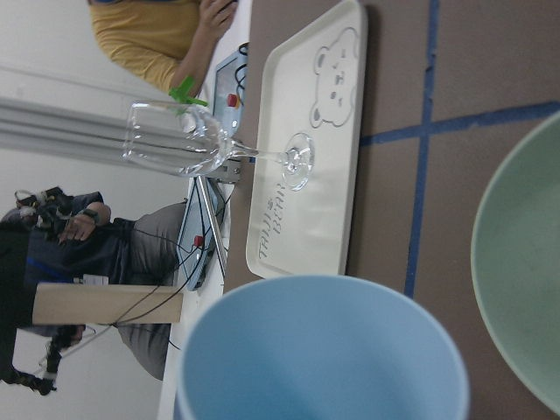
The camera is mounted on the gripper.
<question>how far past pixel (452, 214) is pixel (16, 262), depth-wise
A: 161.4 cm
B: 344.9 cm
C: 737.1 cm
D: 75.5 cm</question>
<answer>D: 75.5 cm</answer>
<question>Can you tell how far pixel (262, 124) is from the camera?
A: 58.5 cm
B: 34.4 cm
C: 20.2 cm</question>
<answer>A: 58.5 cm</answer>
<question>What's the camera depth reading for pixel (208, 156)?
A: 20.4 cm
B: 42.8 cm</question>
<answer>B: 42.8 cm</answer>
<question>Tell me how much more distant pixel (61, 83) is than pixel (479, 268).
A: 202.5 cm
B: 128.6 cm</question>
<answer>A: 202.5 cm</answer>
